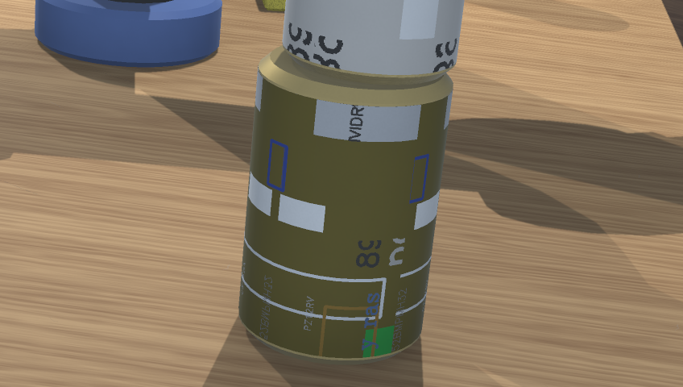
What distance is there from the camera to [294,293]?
554mm

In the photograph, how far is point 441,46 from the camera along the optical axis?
1.759ft

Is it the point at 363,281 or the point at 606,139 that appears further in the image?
the point at 606,139

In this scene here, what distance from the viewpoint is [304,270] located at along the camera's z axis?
54.9 centimetres

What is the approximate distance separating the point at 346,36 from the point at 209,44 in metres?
0.423

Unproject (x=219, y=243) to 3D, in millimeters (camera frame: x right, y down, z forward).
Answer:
(-55, 23, 665)

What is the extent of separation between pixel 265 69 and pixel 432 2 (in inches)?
2.67

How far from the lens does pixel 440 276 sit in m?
0.654

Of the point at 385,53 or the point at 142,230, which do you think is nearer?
the point at 385,53

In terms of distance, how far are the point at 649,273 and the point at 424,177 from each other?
0.585ft

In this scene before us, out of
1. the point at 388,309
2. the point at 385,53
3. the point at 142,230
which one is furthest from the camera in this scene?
the point at 142,230

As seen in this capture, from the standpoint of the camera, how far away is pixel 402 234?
21.65 inches

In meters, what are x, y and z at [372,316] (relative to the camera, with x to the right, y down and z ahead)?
(0.012, 0.046, 0.557)

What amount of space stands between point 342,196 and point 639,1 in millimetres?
758

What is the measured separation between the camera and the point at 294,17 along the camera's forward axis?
53.9cm

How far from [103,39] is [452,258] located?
0.322 metres

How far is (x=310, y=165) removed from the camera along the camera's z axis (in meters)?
0.536

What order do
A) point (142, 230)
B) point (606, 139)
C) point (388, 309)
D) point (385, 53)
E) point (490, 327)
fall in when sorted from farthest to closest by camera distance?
point (606, 139)
point (142, 230)
point (490, 327)
point (388, 309)
point (385, 53)

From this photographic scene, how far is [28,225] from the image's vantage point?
0.663 meters

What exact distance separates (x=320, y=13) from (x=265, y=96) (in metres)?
0.039

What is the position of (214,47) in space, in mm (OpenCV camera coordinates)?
(-81, -93, 947)

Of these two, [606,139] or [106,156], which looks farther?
[606,139]

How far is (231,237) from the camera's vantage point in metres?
0.673
